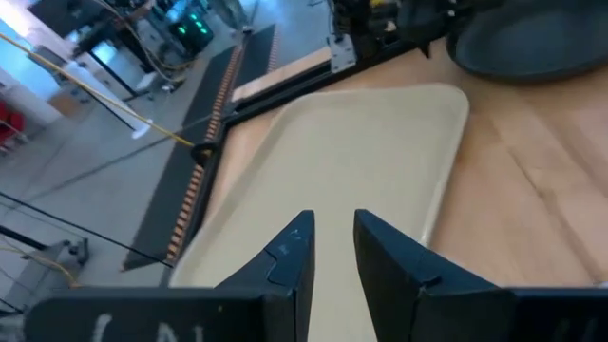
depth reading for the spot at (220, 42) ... 4612 mm.
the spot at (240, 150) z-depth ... 673 mm.
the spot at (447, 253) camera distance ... 334 mm.
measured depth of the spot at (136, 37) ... 4490 mm.
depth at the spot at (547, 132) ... 366 mm.
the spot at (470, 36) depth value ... 526 mm.
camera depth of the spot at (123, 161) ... 3450 mm.
